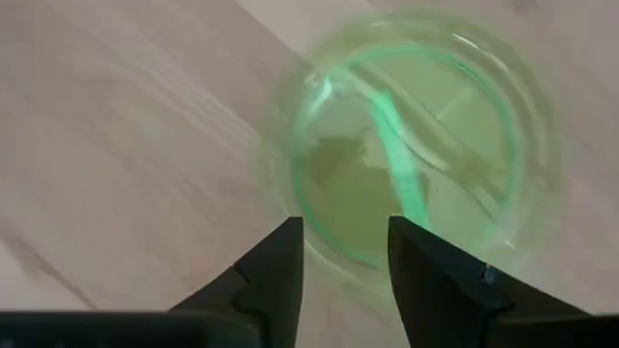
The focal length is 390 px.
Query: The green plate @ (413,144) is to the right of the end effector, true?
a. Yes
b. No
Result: a. Yes
